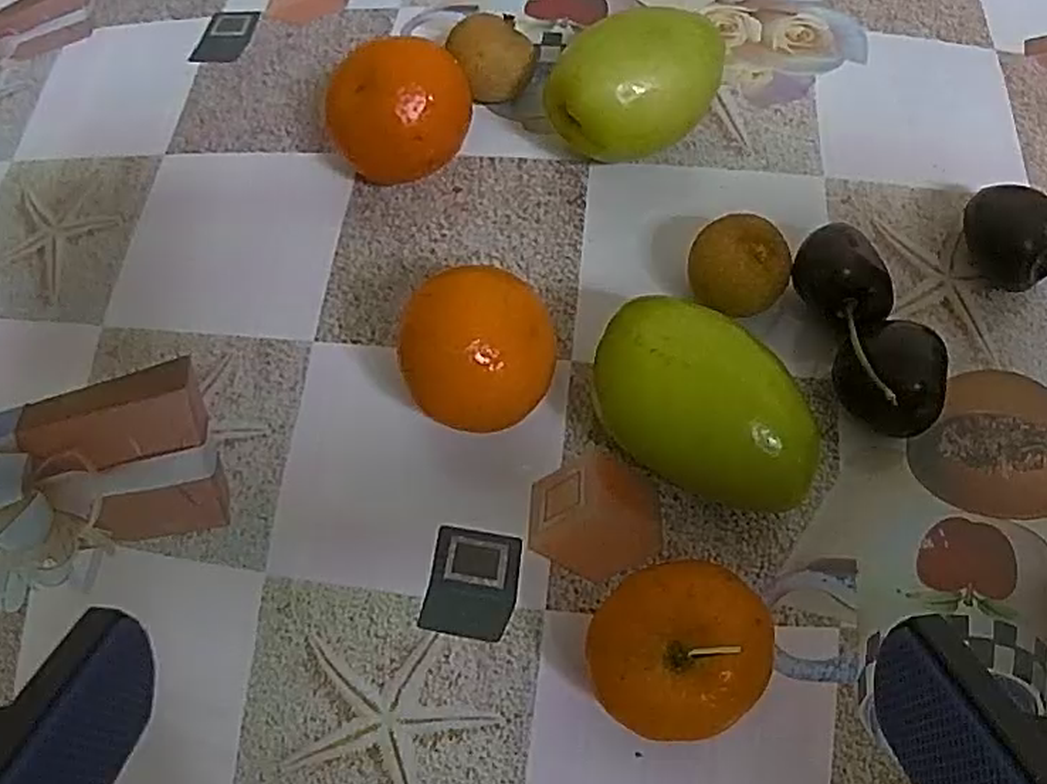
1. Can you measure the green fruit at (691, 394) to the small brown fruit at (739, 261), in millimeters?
Estimated: 42 millimeters.
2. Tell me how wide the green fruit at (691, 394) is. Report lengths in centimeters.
I'd estimate 3.6 centimeters.
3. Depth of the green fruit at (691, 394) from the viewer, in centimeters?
Somewhere near 17.5 centimeters.
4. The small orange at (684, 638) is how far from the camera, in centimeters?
Roughly 15.6 centimeters from the viewpoint.
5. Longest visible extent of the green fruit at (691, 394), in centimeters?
Somewhere around 5.3 centimeters.
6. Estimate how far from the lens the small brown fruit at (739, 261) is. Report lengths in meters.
Approximately 0.198 meters.
